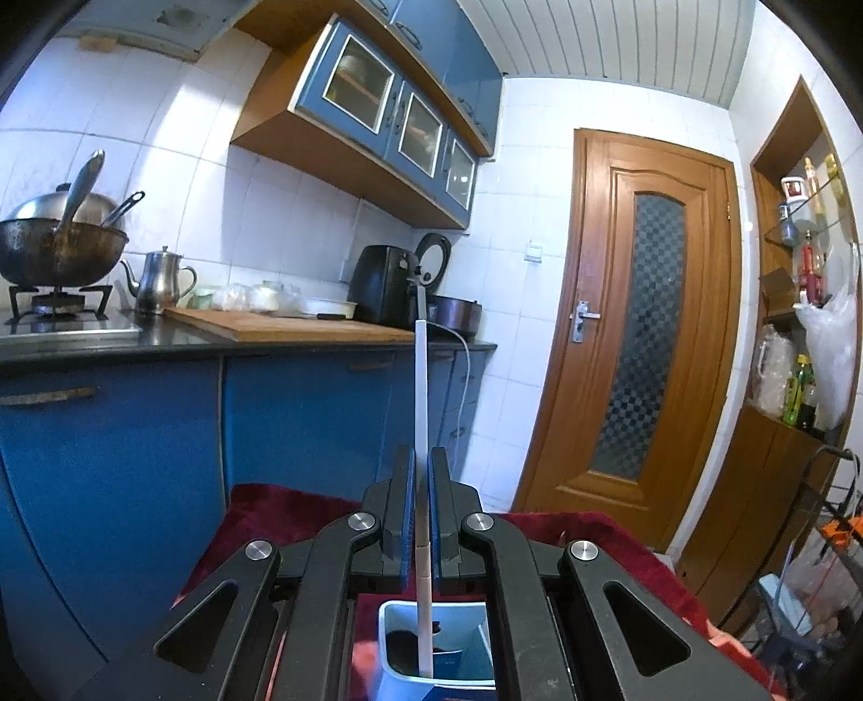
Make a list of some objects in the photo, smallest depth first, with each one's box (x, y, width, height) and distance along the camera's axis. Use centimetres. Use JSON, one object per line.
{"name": "wooden cutting board", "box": [166, 308, 248, 36], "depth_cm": 46.5}
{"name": "metal kettle", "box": [120, 246, 77, 69], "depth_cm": 58.9}
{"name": "white plastic bag", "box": [211, 283, 39, 28], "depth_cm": 70.8}
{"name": "white plastic bag", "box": [249, 280, 35, 33], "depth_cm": 78.3}
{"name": "white plastic bag", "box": [279, 285, 24, 30], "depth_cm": 86.9}
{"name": "black air fryer", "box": [347, 245, 70, 84], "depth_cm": 108.4}
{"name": "wooden door", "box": [515, 130, 226, 418], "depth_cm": 121.4}
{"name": "dark cooking pot", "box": [428, 295, 54, 45], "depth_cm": 134.6}

